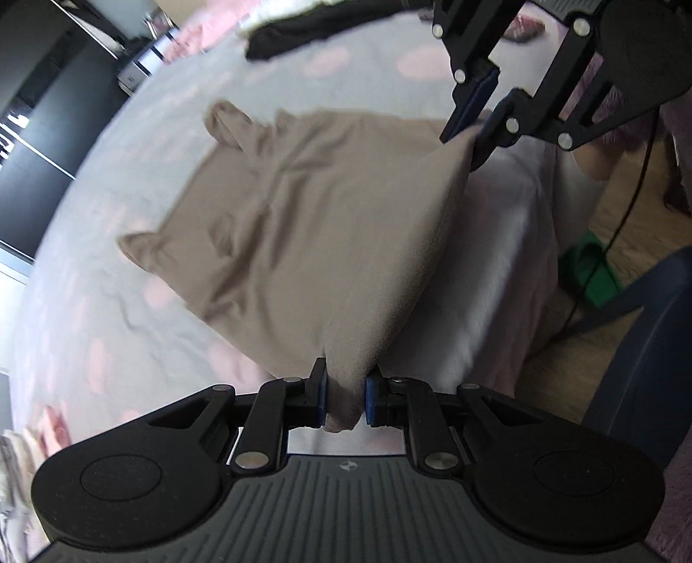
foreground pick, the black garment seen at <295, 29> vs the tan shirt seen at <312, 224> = the tan shirt
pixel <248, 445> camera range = 2.5 in
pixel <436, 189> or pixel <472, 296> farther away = pixel <472, 296>
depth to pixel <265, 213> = 9.8 in
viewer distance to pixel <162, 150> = 18.7 in
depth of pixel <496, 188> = 7.5 in
